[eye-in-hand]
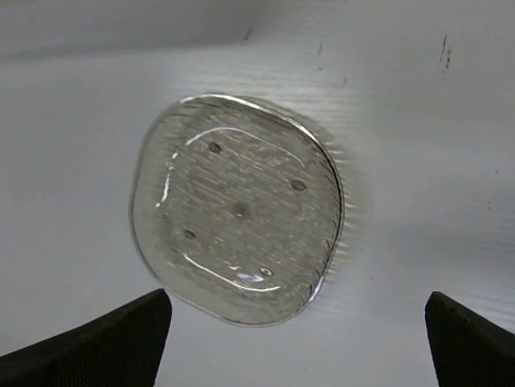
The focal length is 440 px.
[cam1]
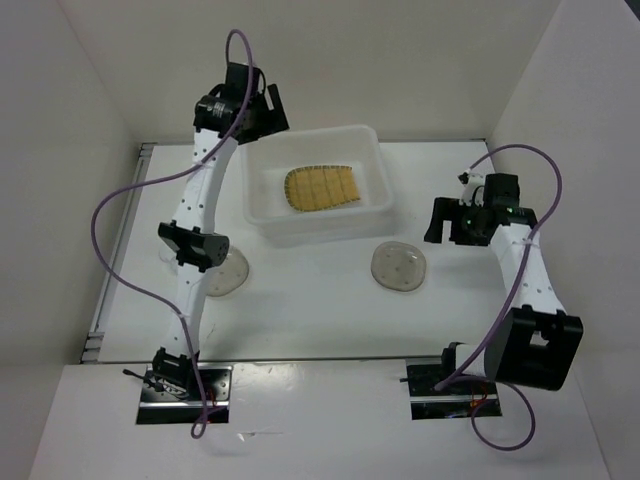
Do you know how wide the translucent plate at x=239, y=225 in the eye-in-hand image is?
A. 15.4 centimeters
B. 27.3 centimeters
A
